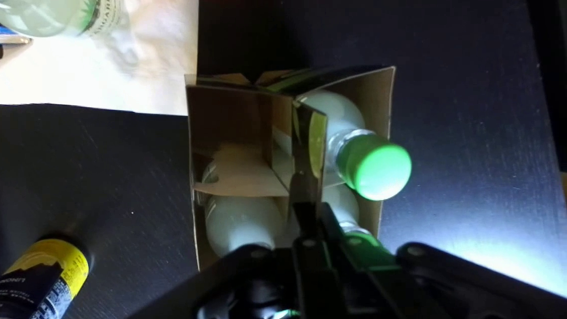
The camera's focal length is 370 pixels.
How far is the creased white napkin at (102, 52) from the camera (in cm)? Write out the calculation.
Real span ≈ 14.4 cm
Edge pixels: (3, 46), (196, 58)
Span in pixels = √((196 - 3)² + (58 - 46)²) = 193 px
Distance = focal length · real span / span in pixels = 370 · 14.4 / 193 = 27.6 cm
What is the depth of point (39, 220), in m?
0.337
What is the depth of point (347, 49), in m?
0.300
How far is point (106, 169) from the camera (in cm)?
32.3
